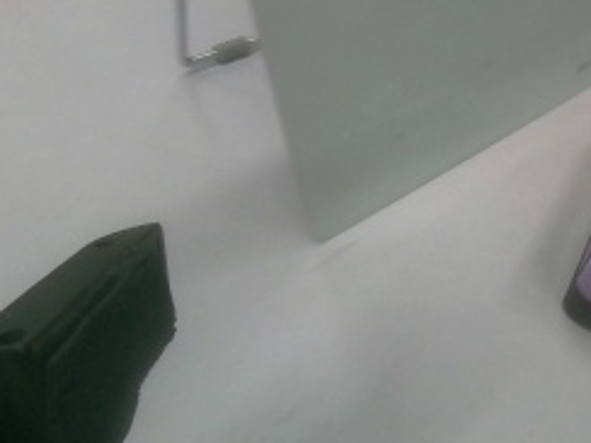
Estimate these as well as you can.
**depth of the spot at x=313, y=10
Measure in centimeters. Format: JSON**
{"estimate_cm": 17.3}

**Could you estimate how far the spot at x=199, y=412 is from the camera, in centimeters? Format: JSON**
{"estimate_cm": 16.9}

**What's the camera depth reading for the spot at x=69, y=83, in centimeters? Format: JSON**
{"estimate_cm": 28.4}

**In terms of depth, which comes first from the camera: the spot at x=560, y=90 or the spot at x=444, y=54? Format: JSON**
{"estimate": "spot at x=444, y=54"}

